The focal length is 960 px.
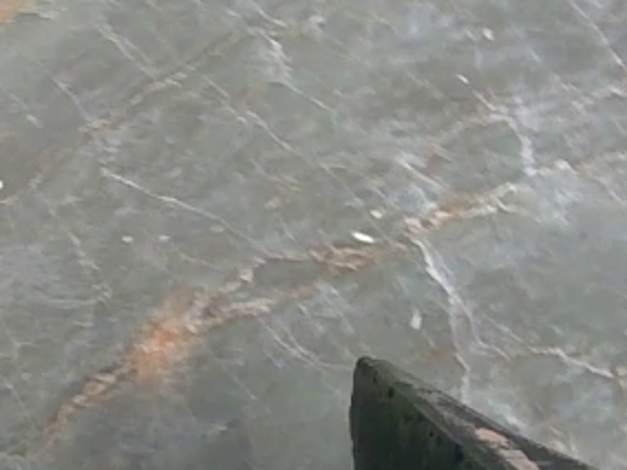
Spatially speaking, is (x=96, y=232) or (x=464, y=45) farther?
(x=464, y=45)

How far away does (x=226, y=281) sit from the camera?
20.9 centimetres

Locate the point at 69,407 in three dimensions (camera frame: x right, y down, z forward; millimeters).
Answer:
(-50, 35, 189)

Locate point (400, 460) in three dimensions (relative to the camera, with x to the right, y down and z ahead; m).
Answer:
(0.011, 0.030, 0.133)

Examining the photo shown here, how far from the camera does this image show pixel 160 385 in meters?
0.195

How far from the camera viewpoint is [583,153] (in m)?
0.238

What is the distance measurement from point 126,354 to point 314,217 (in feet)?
0.174

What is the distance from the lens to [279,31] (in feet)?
0.797

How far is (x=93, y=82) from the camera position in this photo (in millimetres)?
228

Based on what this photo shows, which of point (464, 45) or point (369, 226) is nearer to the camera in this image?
point (369, 226)

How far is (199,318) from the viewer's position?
0.204 metres

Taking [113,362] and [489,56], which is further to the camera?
[489,56]

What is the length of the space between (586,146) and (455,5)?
0.158 feet

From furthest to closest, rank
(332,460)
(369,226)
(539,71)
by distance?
(539,71) > (369,226) > (332,460)

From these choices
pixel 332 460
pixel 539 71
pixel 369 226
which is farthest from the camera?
pixel 539 71

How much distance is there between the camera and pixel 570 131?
0.241 meters

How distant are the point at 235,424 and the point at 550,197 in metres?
0.090

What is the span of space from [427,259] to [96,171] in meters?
0.076

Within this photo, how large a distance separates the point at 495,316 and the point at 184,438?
2.80 inches

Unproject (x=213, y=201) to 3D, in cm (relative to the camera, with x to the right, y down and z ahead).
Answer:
(-2.3, -0.7, 21.7)

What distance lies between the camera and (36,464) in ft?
0.599

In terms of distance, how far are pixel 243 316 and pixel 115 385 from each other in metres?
0.031

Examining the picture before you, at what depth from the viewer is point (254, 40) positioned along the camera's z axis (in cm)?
24.0
